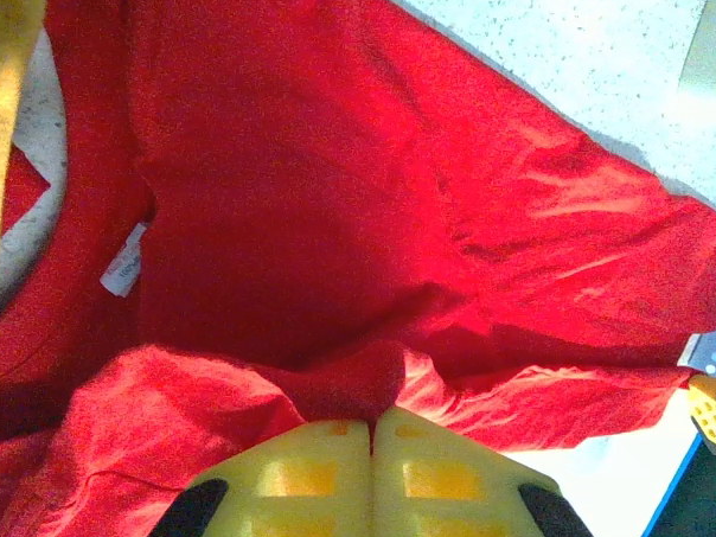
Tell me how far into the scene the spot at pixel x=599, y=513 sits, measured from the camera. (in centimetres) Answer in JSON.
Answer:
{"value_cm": 54.9}
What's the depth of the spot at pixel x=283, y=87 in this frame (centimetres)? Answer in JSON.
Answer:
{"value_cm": 18.0}
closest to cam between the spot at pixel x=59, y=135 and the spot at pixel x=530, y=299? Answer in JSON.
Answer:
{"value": "spot at pixel x=59, y=135"}
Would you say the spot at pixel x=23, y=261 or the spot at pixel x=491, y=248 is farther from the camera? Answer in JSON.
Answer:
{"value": "spot at pixel x=491, y=248"}
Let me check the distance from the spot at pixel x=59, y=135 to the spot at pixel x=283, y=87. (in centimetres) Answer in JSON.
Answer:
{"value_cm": 8.0}
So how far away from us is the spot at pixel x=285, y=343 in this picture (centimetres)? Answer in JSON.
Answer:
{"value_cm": 21.6}
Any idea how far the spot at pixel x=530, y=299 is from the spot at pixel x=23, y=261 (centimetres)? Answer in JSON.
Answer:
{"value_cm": 27.6}
